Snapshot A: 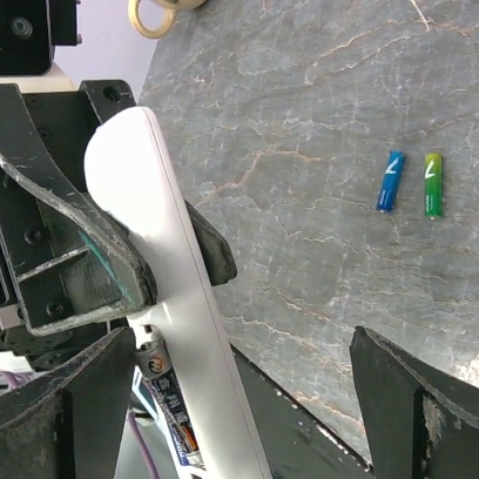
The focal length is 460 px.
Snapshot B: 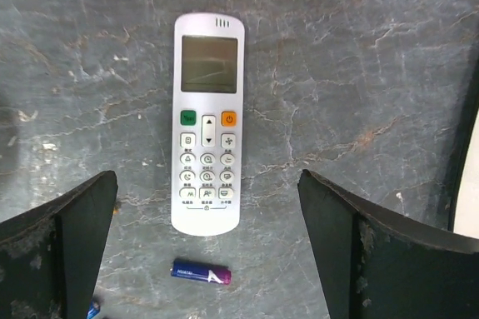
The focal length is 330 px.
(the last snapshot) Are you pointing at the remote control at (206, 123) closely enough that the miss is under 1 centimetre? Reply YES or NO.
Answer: NO
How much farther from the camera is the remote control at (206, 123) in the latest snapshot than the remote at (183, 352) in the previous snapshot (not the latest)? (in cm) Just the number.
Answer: 6.7
